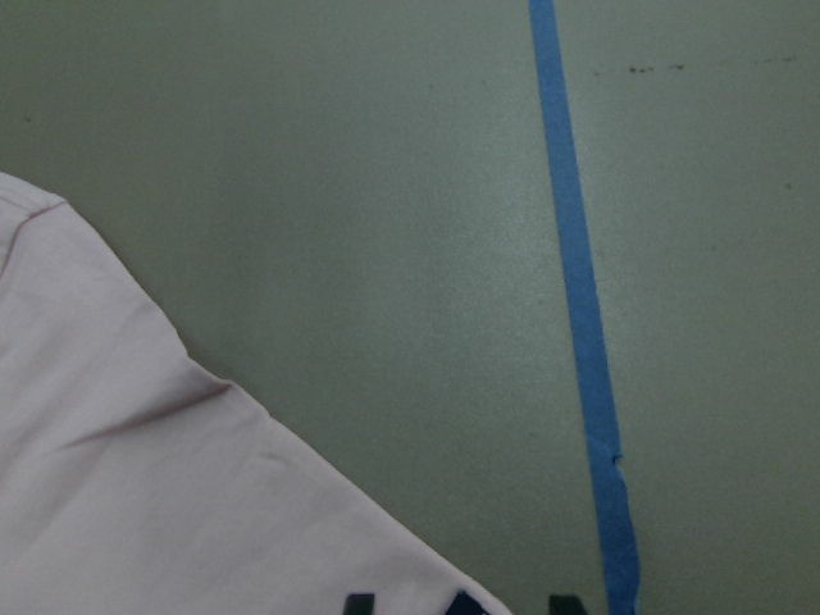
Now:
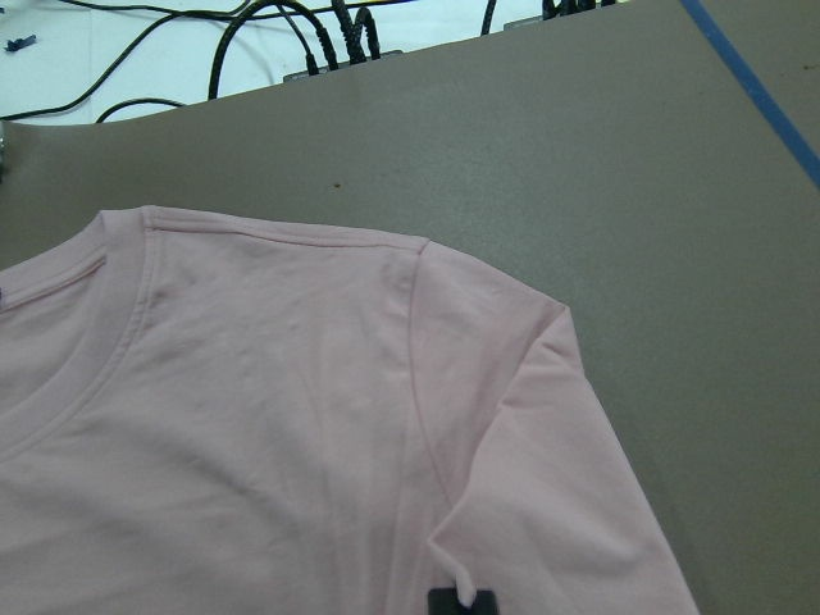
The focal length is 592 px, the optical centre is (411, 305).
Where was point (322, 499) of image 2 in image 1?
out of view
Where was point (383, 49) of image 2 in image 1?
out of view
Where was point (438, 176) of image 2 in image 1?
[131, 127]
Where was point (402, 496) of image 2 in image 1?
out of view
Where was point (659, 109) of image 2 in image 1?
[421, 91]
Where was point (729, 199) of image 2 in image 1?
[441, 221]
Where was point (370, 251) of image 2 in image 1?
[7, 202]
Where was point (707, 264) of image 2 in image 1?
[367, 299]
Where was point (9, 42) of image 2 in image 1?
out of view
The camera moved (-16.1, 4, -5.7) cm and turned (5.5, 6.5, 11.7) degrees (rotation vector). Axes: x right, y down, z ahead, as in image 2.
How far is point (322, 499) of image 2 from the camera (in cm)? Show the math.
In image 1: out of view, so can't triangulate
Depth ≈ 21.5 cm
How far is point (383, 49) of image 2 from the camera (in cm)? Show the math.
In image 1: out of view, so can't triangulate
Depth ≈ 48.1 cm
